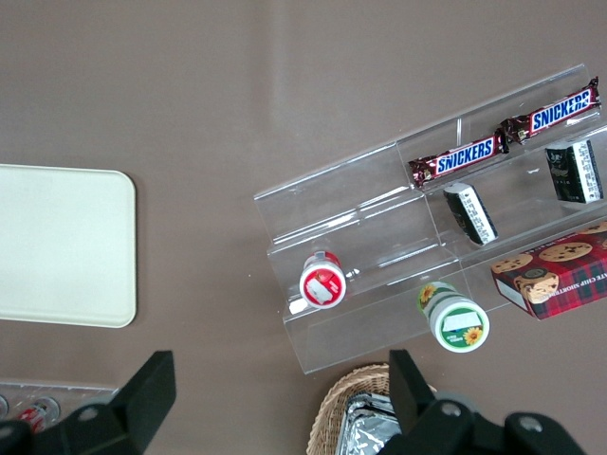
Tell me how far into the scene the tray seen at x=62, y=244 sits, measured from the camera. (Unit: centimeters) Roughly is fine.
62 centimeters
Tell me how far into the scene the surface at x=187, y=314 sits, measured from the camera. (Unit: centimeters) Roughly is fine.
61 centimeters
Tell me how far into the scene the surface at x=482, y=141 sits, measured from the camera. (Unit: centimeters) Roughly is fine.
47 centimeters
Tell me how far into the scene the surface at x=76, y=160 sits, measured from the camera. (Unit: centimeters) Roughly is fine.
60 centimeters
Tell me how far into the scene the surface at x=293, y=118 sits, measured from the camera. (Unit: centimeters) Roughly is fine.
56 centimeters
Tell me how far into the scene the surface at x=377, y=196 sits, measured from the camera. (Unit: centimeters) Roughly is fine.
57 centimeters
